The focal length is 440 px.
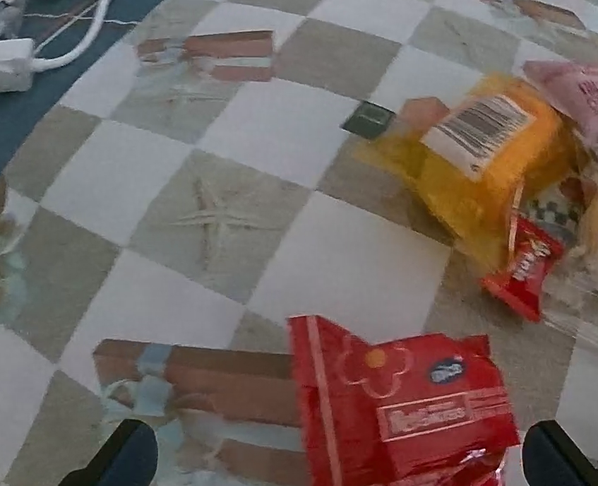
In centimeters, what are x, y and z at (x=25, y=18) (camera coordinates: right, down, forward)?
(-26.2, -22.2, 31.3)

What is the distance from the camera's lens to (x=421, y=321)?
6.45 inches

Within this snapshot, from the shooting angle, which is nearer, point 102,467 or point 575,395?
point 102,467

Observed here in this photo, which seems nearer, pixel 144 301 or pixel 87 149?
pixel 144 301

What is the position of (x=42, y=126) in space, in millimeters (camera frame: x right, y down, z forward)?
(-163, -78, 234)

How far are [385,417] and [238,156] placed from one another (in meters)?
0.145

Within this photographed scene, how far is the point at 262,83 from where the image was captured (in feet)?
0.755

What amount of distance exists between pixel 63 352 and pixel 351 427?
13.4 cm

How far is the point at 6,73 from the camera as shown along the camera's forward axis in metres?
0.235

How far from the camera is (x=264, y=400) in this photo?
0.504ft

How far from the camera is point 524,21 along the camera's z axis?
0.846 ft

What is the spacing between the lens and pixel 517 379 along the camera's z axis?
150mm

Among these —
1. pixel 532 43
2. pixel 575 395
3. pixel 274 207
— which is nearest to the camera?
pixel 575 395

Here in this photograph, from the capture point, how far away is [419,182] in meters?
0.153

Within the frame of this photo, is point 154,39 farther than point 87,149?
Yes

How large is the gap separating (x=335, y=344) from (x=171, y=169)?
0.133m

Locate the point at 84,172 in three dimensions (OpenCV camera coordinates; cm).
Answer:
(-11.5, -4.0, 21.1)

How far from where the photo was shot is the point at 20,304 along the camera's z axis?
17.9 cm

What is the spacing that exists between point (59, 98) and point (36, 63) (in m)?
0.047

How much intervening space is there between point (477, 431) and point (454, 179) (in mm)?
87

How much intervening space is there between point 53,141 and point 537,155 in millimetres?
253

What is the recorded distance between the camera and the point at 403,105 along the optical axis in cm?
21.7

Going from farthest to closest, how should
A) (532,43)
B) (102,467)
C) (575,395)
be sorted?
(532,43), (575,395), (102,467)
